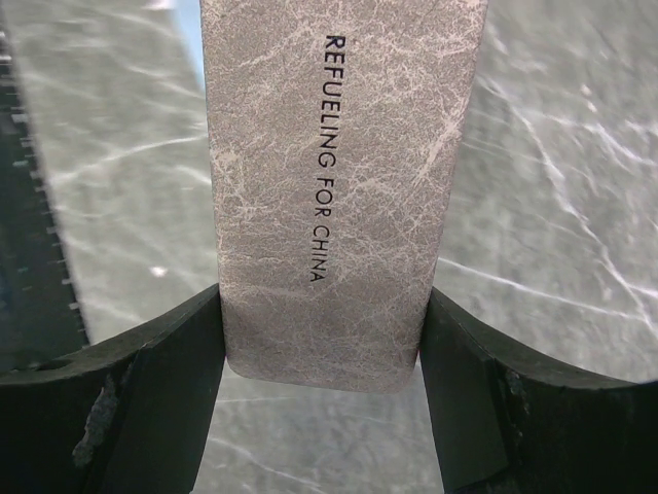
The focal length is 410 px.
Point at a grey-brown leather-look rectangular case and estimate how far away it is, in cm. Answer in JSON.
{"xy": [339, 98], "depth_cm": 9.7}
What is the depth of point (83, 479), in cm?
6.9
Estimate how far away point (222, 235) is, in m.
0.117
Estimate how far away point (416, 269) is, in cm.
11.7
